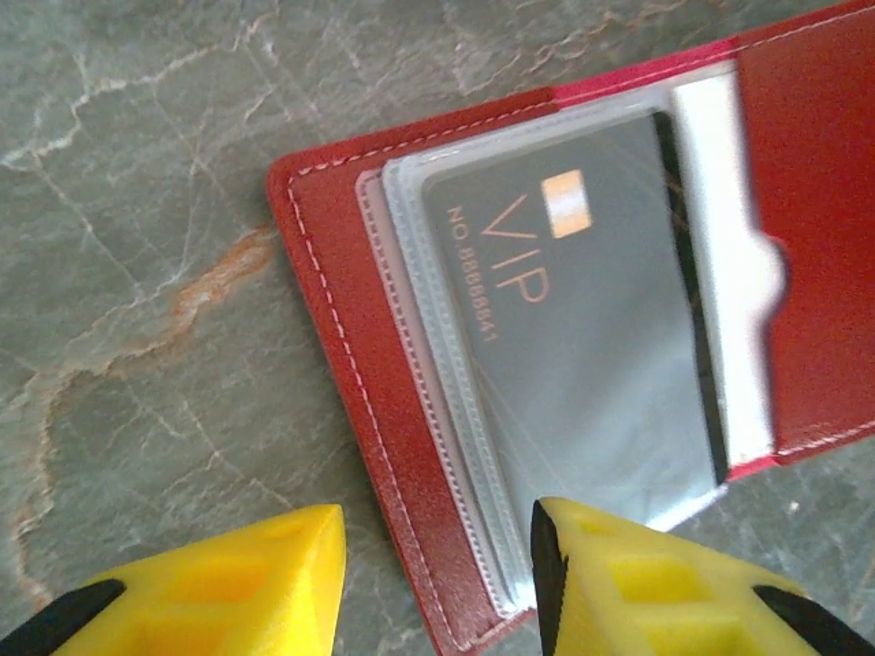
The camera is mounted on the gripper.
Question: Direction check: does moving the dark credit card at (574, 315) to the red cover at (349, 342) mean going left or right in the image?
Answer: Left.

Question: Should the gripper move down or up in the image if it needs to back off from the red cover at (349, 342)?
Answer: Down.

